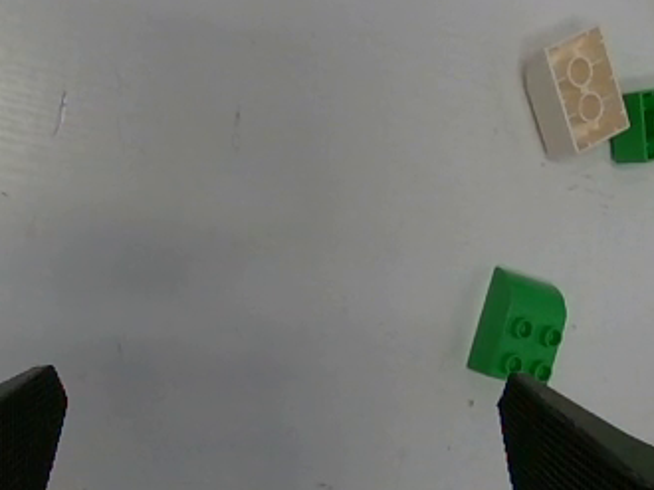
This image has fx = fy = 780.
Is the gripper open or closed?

The gripper is open, with its two fingers wide apart.

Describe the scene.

A few toy building bricks lie on a scuffed, pale grey surface. A peach brick and a partly visible green one are close together at the upper right, and another green brick with a curved side lies at the lower right. Two dark, ridged gripper fingers reach in from the bottom corners.

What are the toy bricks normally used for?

Building things in play

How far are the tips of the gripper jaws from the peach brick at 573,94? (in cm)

23.4 cm

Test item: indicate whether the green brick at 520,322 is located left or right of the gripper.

right

